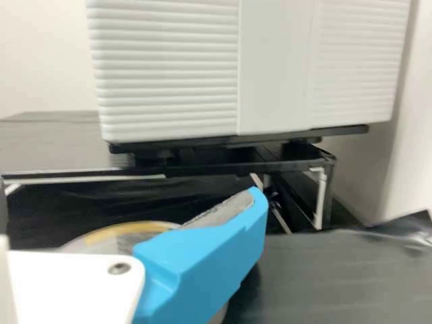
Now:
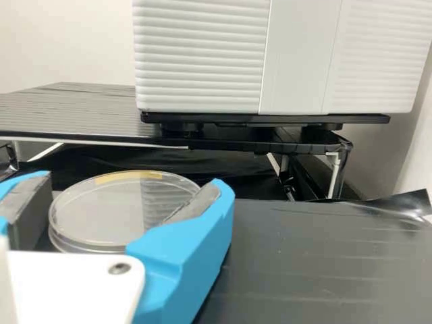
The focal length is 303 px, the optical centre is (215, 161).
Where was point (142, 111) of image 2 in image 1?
[110, 143]
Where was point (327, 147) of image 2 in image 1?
[310, 163]
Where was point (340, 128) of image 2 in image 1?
[320, 140]
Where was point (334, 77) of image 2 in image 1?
[311, 91]
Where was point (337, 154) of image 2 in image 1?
[322, 169]
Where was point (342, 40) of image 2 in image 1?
[316, 52]
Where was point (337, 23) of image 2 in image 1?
[309, 35]
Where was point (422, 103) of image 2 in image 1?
[402, 110]
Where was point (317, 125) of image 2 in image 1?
[298, 141]
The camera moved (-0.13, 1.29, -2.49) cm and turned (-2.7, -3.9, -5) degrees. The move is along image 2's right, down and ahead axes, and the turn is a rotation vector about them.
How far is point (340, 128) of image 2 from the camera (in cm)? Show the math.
In image 1: (320, 140)
Lens distortion: small
With the camera's turn undone = (320, 140) rotated by (2.7, 3.9, 5) degrees = (346, 135)
Parallax in y = 135 - 128 = 7 px, too small to triangulate
Depth by eye ≈ 41.9 cm
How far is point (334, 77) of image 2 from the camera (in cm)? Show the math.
In image 1: (311, 91)
Lens distortion: small
With the camera's turn undone = (311, 91) rotated by (2.7, 3.9, 5) degrees = (342, 84)
Parallax in x = 342 - 334 = 8 px, too small to triangulate
Depth by eye ≈ 31.7 cm
